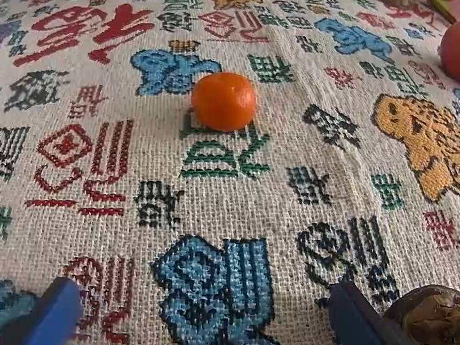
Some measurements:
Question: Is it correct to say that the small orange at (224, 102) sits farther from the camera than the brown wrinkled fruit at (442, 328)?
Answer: yes

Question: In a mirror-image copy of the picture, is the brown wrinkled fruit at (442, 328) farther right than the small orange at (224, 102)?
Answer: no

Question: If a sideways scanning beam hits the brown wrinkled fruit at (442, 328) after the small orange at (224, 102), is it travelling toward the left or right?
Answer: right

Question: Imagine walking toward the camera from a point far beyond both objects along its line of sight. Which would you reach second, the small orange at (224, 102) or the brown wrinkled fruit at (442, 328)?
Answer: the brown wrinkled fruit

